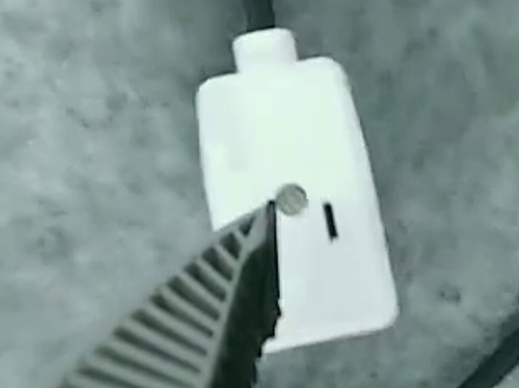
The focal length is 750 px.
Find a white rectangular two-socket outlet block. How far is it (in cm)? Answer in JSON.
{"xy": [280, 124], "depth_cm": 13.7}
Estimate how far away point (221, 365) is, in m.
0.09
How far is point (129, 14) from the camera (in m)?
0.15
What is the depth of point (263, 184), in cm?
13.6
